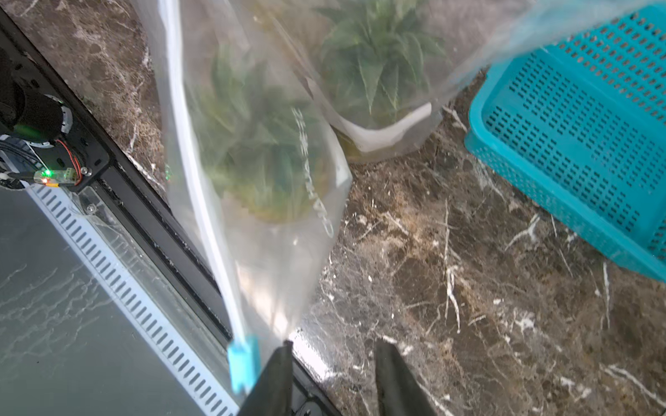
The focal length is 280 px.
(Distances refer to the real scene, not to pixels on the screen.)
- If I drew a straight line from the spot at pixel (56, 276) to the spot at pixel (97, 134), how long would it be? Roughly is fine.
- Straight line: 19 centimeters.
- Quick one: depth of the spot at pixel (565, 12)? Roughly is fine.
- Looks like 14 centimeters.
- please estimate depth for the spot at pixel (56, 276)
Roughly is fine.
- The camera is 39 centimeters from the spot at pixel (56, 276).
- the depth at the spot at pixel (536, 29)? Roughly is fine.
- Somewhere near 15 centimeters.
- Tell me the distance from the viewpoint to the spot at pixel (359, 208). Roughly is fine.
- I'd estimate 41 centimeters.
- What is the Euclidean distance between the spot at pixel (565, 12) and the spot at pixel (617, 132)? Roughly is fine.
- I get 42 centimeters.
- Measure how far the spot at pixel (352, 326) and the spot at pixel (359, 208) are from each other. Roughly is fine.
- Straight line: 15 centimeters.
- depth from camera for the spot at pixel (352, 326)
Roughly is fine.
- I'd estimate 39 centimeters.
